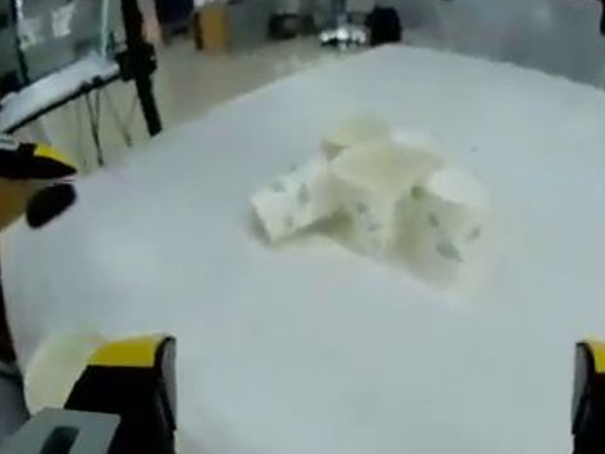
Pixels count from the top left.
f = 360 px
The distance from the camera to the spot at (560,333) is 222 mm.
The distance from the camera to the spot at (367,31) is 4185 mm.
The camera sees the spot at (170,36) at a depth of 4920 mm.
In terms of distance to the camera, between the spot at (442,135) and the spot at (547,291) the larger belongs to the spot at (442,135).
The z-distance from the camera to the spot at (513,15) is 762 mm.
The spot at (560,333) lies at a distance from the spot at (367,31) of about 4826 mm.
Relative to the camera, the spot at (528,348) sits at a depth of 221 mm.
